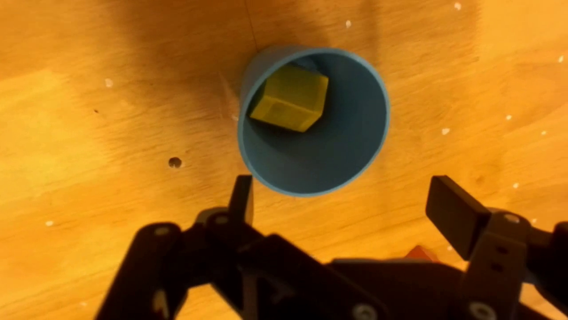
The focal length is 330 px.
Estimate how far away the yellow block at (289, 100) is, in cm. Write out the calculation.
Physical size ≈ 3.8 cm
Edges: (282, 127), (299, 67)
Apparent size = √((299 - 282)² + (127 - 67)²) = 62 px
Depth = focal length · physical size / apparent size = 330 · 3.8 / 62 = 20.2 cm
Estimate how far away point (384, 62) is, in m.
0.244
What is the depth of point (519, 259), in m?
0.087
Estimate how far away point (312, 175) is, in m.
0.187
